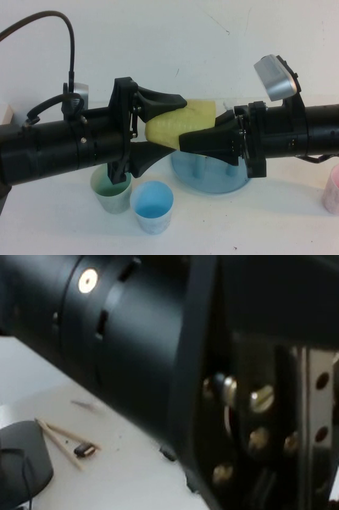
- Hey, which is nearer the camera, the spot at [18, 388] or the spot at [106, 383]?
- The spot at [106, 383]
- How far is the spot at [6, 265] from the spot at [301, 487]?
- 10.7 cm
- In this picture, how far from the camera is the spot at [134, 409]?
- 18.6 cm
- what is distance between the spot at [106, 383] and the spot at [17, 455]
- 77.8 cm
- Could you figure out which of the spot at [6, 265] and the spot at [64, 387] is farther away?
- The spot at [64, 387]
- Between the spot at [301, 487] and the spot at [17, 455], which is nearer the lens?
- The spot at [301, 487]
